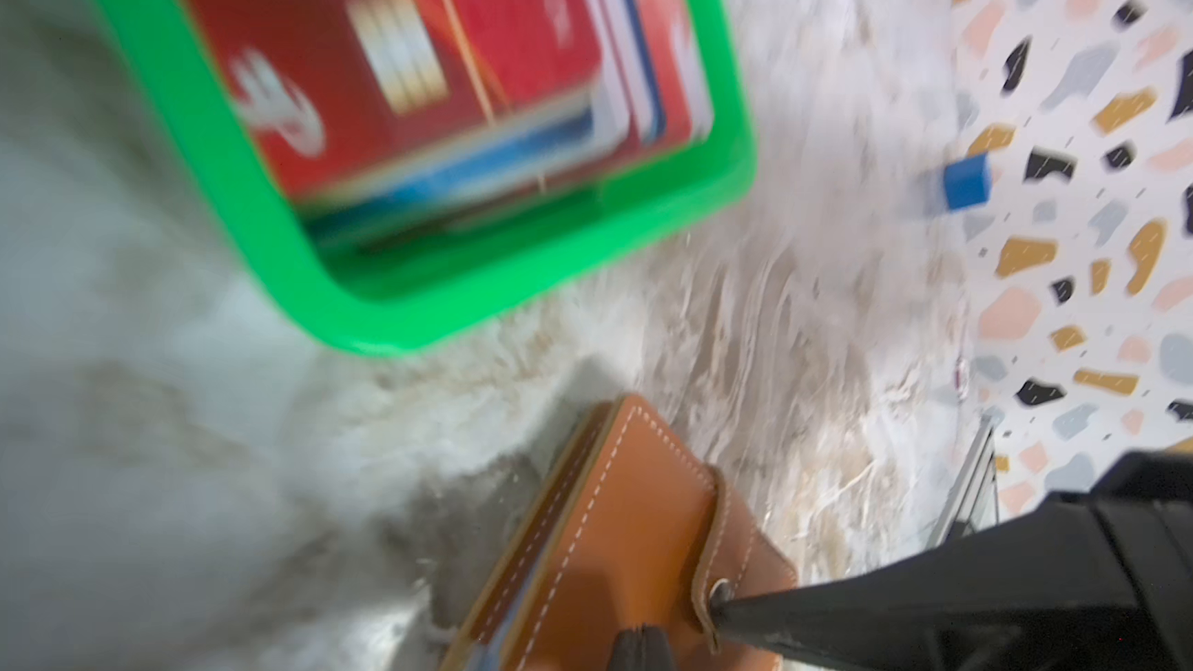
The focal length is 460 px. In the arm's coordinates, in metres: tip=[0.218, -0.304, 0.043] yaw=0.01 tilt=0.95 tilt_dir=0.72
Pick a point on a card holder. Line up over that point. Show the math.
Card holder: pixel (640, 530)
Spot straight below the gripper: (556, 628)
Offset right in the image ≈ 0.009 m
Offset up in the image ≈ 0.023 m
Image right, in the arm's axes = (cos(yaw), sin(yaw)) = (cos(0.01), sin(0.01)) = (1.000, 0.010)
Image up, in the arm's axes = (-sin(yaw), cos(yaw)) = (-0.010, 1.000)
Move = offset right × image right + offset up × image up = 0.009 × (1.000, 0.010) + 0.023 × (-0.010, 1.000) = (0.009, 0.023) m
Target = tip + move = (0.218, -0.304) + (0.009, 0.023) = (0.227, -0.281) m
Length of the move = √(0.009² + 0.023²) = 0.025 m
Lined up before moving (within 0.02 m)? 0.025 ≥ 0.02, so no
